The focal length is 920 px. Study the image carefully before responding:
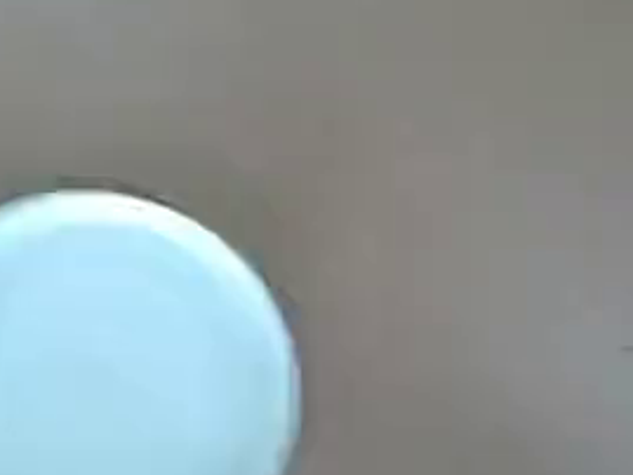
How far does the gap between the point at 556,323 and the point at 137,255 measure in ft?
0.67

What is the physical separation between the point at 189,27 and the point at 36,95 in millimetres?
79

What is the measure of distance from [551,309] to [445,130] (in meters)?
0.10

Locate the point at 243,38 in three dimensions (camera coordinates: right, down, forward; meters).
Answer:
(-0.035, -0.092, 0.427)

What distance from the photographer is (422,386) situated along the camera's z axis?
45.0 centimetres

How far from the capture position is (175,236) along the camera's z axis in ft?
1.39

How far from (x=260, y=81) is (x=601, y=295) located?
0.631ft

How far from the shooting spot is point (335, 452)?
1.479 feet

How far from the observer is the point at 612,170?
17.51 inches

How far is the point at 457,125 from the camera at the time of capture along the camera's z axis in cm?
43.8

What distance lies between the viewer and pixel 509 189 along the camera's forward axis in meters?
0.44

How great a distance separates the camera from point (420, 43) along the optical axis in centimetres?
43.2

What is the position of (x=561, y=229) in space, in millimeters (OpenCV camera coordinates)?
(115, -4, 446)

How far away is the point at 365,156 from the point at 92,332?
155 millimetres

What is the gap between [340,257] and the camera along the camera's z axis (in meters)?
0.44

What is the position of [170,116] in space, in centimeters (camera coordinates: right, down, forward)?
(-6.9, -5.7, 42.8)

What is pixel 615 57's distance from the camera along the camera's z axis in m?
0.44

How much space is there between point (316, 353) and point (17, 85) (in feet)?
0.63
